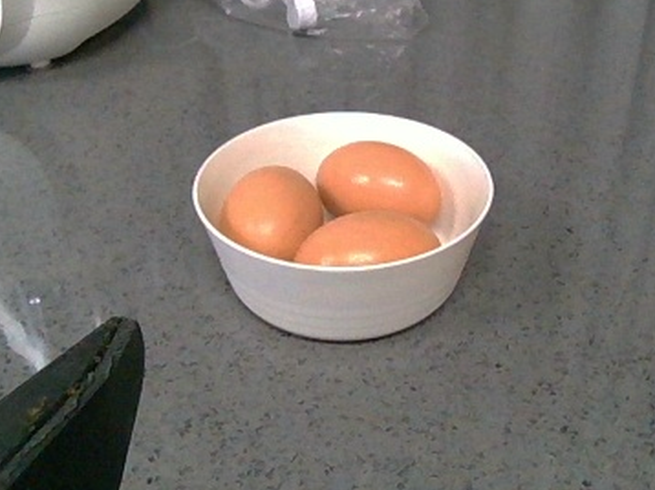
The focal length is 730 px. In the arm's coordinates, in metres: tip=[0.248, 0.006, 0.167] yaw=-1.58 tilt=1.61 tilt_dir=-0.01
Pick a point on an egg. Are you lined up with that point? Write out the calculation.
Egg: at (377, 180)
Spot straight below the gripper: below the image
Error right in the image ≈ -0.007 m
Error up in the image ≈ 0.195 m
Image right, in the arm's axes = (cos(yaw), sin(yaw)) = (cos(-1.58), sin(-1.58)) = (-0.009, -1.000)
Image up, in the arm's axes = (-sin(yaw), cos(yaw)) = (1.000, -0.009)
Move = error right × image right + error up × image up = -0.007 × (-0.009, -1.000) + 0.195 × (1.000, -0.009) = (0.195, 0.005) m
Target = tip + move = (0.248, 0.006) + (0.195, 0.005) = (0.443, 0.011) m
Distance to move = √(0.195² + 0.005²) = 0.195 m
Lined up (within 0.02 m)? 0.195 ≥ 0.02, so no
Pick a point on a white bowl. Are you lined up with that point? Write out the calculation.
White bowl: at (339, 291)
Spot straight below the gripper: below the image
Error right in the image ≈ -0.021 m
Error up in the image ≈ 0.125 m
Image right, in the arm's axes = (cos(yaw), sin(yaw)) = (cos(-1.58), sin(-1.58)) = (-0.009, -1.000)
Image up, in the arm's axes = (-sin(yaw), cos(yaw)) = (1.000, -0.009)
Move = error right × image right + error up × image up = -0.021 × (-0.009, -1.000) + 0.125 × (1.000, -0.009) = (0.125, 0.020) m
Target = tip + move = (0.248, 0.006) + (0.125, 0.020) = (0.373, 0.026) m
Distance to move = √(0.125² + 0.020²) = 0.127 m
Lined up (within 0.02 m)? 0.127 ≥ 0.02, so no
